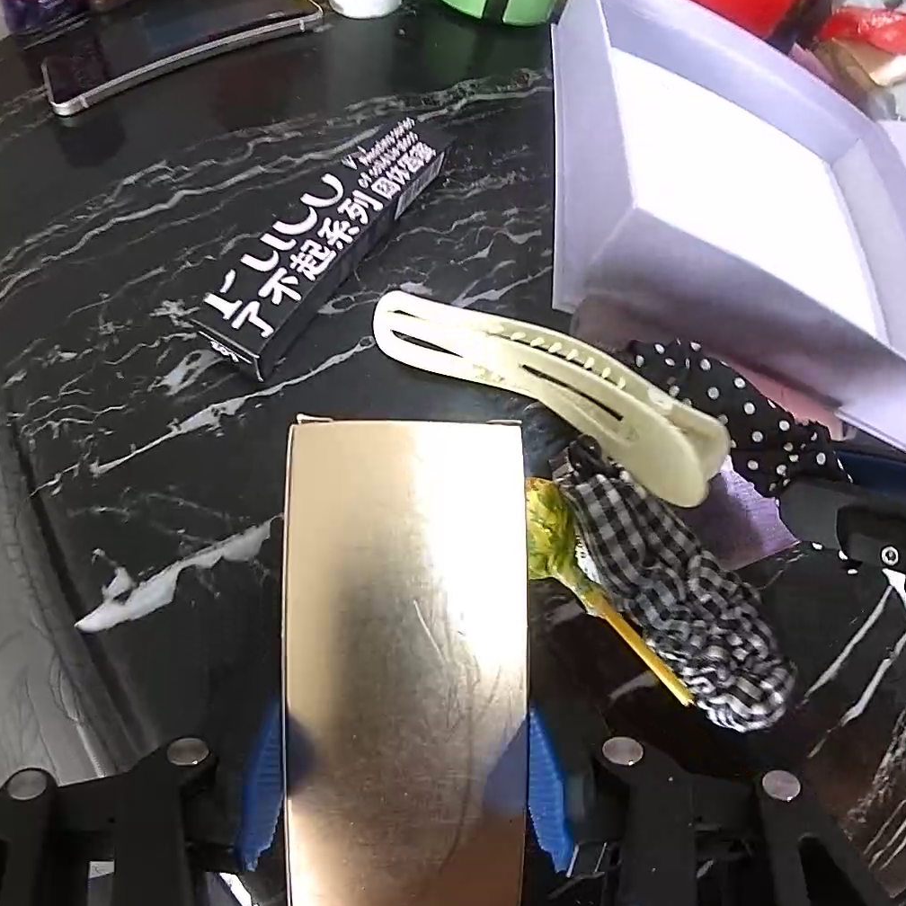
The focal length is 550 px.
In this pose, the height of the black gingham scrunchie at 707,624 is 0.044 metres.
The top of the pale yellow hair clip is 0.043 metres above the table.
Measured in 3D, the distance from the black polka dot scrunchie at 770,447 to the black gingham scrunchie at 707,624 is 0.054 metres.
